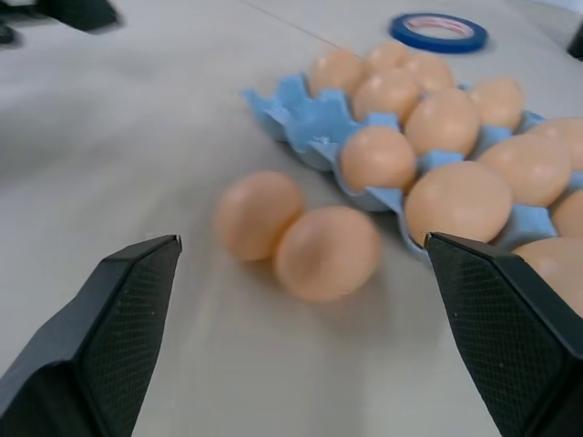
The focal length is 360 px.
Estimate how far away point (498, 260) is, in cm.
7.3
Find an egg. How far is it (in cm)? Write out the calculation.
Location: (329, 252)
Opposite edges: (276, 254), (379, 254)
Span in the image = 379 - 276 = 103 px
True span ~ 4.4 cm
Distance from the camera = focal length * true span / span in the image = 360 * 4.4 / 103 = 15.4 cm
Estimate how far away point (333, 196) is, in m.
0.23
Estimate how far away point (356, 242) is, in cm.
14.7
